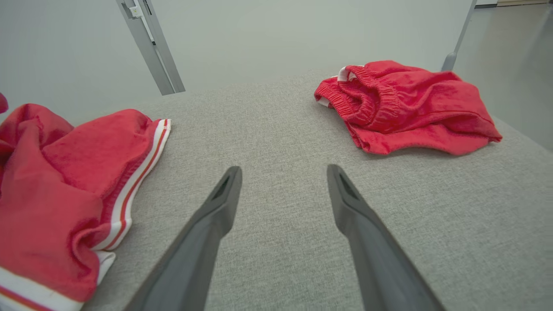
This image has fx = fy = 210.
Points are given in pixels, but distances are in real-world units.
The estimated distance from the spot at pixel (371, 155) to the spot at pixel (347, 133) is 40 millimeters.
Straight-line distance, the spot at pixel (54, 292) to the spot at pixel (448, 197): 285 millimeters.
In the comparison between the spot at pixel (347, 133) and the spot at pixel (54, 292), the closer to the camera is the spot at pixel (54, 292).
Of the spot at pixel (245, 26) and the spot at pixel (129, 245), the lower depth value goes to the spot at pixel (129, 245).
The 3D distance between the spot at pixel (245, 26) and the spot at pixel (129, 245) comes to 616 millimeters.
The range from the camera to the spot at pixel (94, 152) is 201 millimeters.
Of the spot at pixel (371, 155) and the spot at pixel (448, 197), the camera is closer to the spot at pixel (448, 197).
